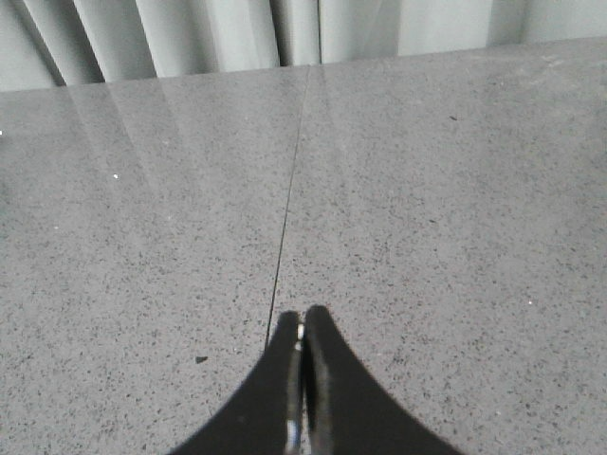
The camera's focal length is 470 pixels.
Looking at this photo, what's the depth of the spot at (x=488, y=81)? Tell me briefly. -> Looks like 56 centimeters.
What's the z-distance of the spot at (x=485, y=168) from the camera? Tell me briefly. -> Roughly 43 centimeters from the viewpoint.
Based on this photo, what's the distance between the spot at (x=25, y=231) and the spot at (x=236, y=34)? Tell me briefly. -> Estimated: 39 centimeters.
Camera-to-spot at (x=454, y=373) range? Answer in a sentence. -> The spot at (x=454, y=373) sits about 28 centimeters away.
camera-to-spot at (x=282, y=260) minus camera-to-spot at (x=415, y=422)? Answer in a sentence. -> The spot at (x=282, y=260) is 30 centimeters farther back.
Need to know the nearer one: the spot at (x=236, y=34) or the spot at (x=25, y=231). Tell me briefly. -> The spot at (x=25, y=231).
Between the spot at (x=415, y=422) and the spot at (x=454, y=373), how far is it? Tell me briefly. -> Somewhere around 23 centimeters.
